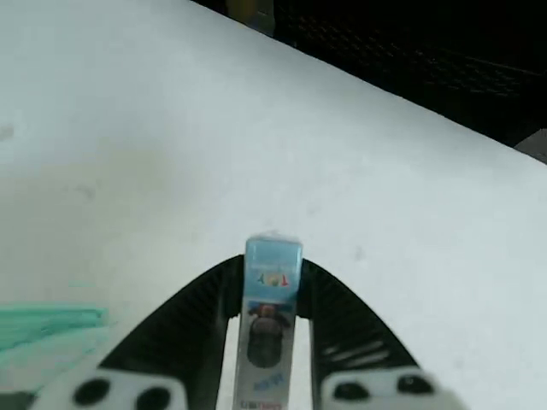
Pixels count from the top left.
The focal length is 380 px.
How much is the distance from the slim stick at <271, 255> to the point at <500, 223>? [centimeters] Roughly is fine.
28
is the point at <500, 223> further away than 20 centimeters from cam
yes
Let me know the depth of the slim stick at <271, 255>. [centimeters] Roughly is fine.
13
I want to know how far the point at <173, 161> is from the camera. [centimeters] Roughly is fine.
32
